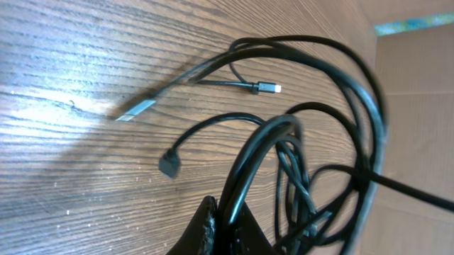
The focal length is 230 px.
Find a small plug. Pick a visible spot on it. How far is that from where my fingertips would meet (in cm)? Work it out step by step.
Where the fingertips would meet: at (225, 209), depth ≈ 9.5 cm
Small plug: at (169, 160), depth ≈ 22.3 cm
Ahead = object depth - fingertip depth = 22.3 - 9.5 = 12.8 cm
Right of the fingertips ≈ -5.6 cm
Down from the fingertips ≈ -0.2 cm
Distance = sqrt(ahead^2 + right^2 + down^2) = sqrt(12.8^2 + (-5.6)^2 + (-0.2)^2) = 14.0 cm
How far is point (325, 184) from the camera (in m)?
0.529
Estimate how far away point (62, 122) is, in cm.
15.8
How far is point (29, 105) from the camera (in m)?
0.146
